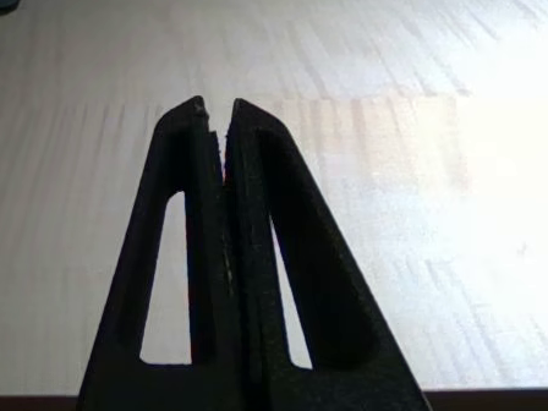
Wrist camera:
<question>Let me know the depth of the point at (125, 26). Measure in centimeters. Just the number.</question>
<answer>53.0</answer>
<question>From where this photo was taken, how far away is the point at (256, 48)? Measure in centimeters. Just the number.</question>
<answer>51.4</answer>
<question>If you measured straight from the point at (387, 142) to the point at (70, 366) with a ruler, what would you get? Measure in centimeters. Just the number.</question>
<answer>21.6</answer>
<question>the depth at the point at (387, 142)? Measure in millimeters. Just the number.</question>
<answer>446</answer>
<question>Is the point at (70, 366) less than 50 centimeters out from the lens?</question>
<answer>yes</answer>
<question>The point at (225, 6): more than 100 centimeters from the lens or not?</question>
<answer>no</answer>
